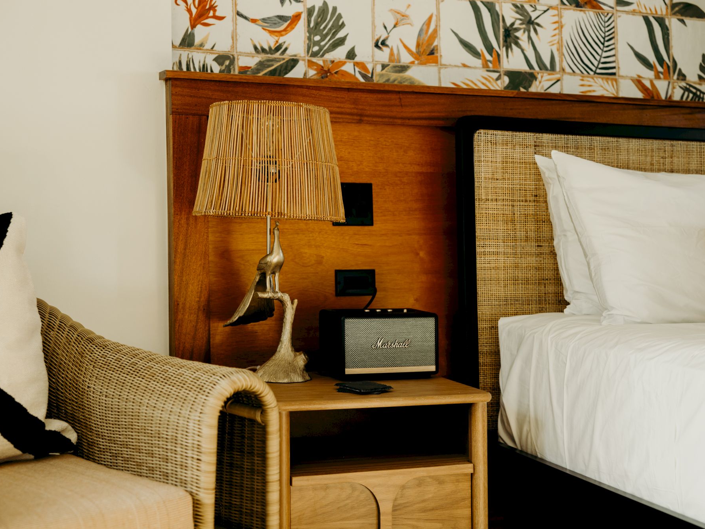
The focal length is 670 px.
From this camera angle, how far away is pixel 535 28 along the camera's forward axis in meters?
2.09

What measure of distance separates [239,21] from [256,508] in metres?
1.29

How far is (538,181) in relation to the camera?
6.30 ft

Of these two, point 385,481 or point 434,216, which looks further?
point 434,216

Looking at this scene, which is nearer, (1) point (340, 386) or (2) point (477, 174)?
(1) point (340, 386)

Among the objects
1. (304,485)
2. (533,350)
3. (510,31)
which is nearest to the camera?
(304,485)

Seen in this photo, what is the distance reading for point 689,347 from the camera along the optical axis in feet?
4.17

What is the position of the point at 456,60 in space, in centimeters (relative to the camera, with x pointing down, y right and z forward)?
(-62, 31, 202)

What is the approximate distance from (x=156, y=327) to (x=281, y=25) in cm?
91

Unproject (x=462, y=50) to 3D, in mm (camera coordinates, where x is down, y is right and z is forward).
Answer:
(-647, 333, 2028)

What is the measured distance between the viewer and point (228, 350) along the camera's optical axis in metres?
1.76

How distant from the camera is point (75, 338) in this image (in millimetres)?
1310

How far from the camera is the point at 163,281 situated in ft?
5.78

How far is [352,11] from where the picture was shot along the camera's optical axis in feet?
6.36

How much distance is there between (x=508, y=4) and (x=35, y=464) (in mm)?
1801

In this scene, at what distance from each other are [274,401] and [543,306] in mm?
1018

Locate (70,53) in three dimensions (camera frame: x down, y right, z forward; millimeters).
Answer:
(-534, -714, 1685)

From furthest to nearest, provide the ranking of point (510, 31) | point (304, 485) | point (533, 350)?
1. point (510, 31)
2. point (533, 350)
3. point (304, 485)

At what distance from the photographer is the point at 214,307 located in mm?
1756

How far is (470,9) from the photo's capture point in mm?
2034

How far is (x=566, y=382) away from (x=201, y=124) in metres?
1.10

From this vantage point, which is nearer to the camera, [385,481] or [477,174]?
[385,481]

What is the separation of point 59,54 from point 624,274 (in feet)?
4.94
